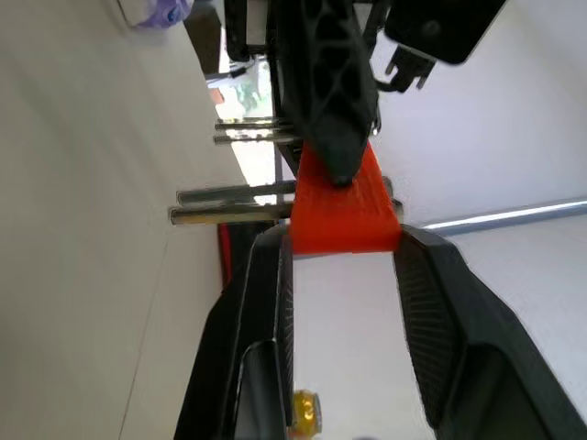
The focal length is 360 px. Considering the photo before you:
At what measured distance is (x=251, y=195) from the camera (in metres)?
0.112

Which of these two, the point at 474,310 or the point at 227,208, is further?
the point at 227,208

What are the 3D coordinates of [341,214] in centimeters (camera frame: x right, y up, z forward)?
(1.3, 0.1, 9.2)

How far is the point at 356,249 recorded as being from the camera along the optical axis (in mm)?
92

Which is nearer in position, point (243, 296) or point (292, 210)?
point (243, 296)

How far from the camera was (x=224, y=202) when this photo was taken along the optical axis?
0.346 feet

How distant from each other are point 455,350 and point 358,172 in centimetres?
5.1

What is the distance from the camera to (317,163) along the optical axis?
0.102m

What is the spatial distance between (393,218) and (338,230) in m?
0.014

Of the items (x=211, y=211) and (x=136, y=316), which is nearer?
(x=211, y=211)

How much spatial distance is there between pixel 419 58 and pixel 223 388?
0.159m

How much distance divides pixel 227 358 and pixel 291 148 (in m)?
0.101

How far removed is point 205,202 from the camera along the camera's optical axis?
0.363 feet

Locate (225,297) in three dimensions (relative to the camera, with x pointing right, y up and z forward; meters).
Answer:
(-0.012, -0.015, 0.069)

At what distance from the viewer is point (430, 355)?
2.79 inches

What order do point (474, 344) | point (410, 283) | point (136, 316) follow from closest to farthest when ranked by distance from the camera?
1. point (474, 344)
2. point (410, 283)
3. point (136, 316)

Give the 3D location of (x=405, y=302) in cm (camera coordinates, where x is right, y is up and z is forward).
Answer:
(2.8, -2.0, 8.5)

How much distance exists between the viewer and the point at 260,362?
6.1 centimetres

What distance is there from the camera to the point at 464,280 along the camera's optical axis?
67mm

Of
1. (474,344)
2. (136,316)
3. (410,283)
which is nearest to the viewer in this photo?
(474,344)

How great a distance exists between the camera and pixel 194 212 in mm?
102

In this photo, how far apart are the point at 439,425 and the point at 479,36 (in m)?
0.142

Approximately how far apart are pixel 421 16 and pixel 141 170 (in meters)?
0.332
